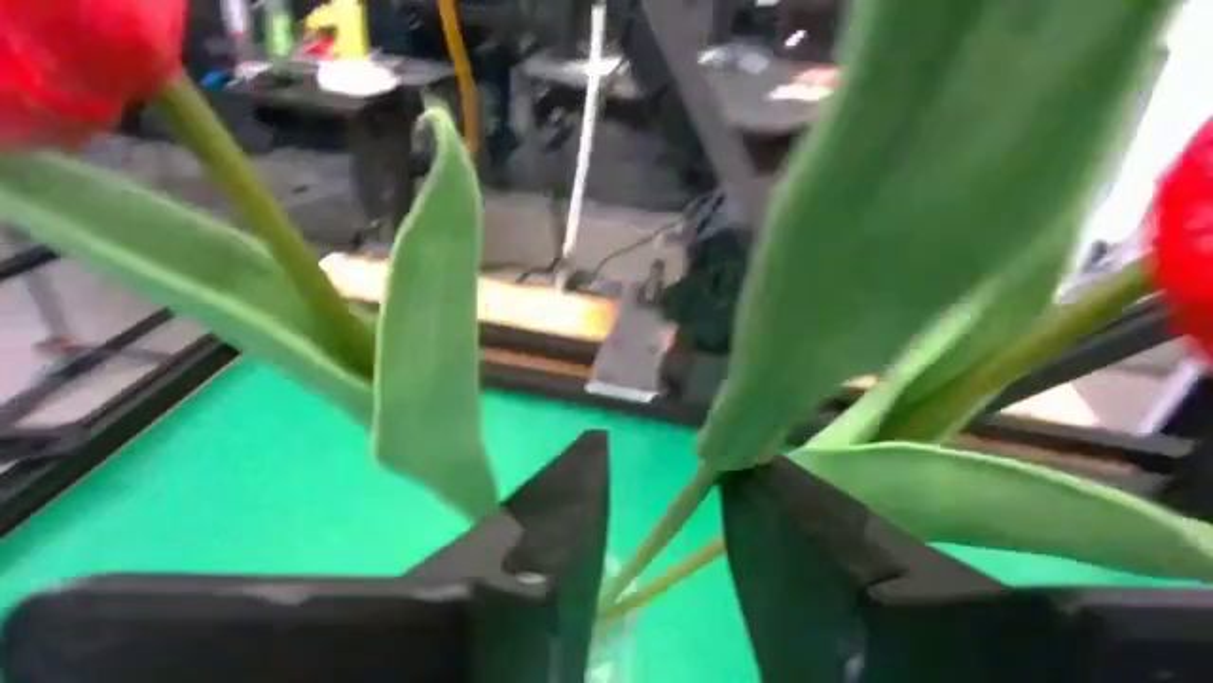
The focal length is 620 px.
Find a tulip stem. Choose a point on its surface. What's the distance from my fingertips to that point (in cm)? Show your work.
Where the fingertips would meet: pixel (669, 455), depth ≈ 11.0 cm
Tulip stem: pixel (182, 107), depth ≈ 5.8 cm
Forward = object depth - fingertip depth = 5.8 - 11.0 = -5.2 cm
Right of the fingertips ≈ -5.1 cm
Down from the fingertips ≈ -4.2 cm
Total distance = sqrt(forward^2 + right^2 + down^2) = sqrt((-5.2)^2 + (-5.1)^2 + (-4.2)^2) = 8.4 cm
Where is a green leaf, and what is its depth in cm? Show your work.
Position in the image: (154, 243)
Edge pixels: (172, 308), (220, 222)
Apparent span = sqrt((220 - 172)^2 + (308 - 222)^2) = 98 px
True span ≈ 1.1 cm
Depth = focal length * true span / apparent span = 620 * 1.1 / 98 = 7.0 cm
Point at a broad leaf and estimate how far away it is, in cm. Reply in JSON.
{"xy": [971, 499], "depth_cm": 9.5}
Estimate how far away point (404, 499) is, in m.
0.373
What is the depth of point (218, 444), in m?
0.395
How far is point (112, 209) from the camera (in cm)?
6.3
